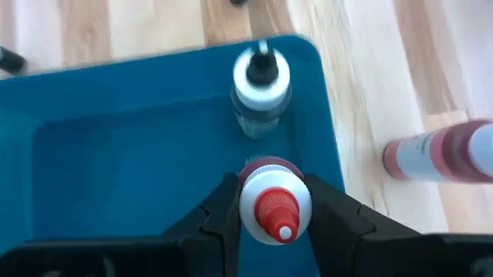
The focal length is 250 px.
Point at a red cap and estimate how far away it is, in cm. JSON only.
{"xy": [276, 203], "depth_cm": 8.0}
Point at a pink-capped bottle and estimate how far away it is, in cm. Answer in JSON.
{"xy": [445, 155], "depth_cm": 13.9}
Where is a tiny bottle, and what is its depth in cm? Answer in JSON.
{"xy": [260, 93], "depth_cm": 11.7}
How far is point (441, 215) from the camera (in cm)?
20.0
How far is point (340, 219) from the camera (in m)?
0.067
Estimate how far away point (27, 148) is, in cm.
21.4
